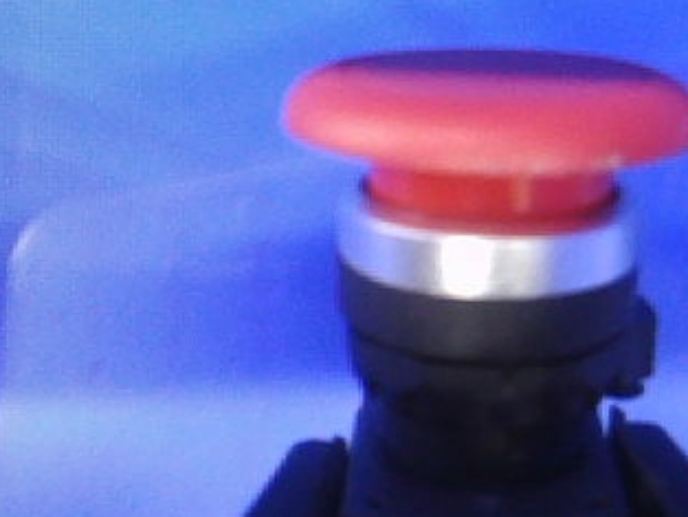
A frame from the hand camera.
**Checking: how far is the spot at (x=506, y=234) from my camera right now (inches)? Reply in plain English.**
Relative to the camera, the spot at (x=506, y=234) sits at a depth of 3.4 inches.

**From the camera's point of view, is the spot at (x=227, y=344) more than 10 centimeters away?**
yes

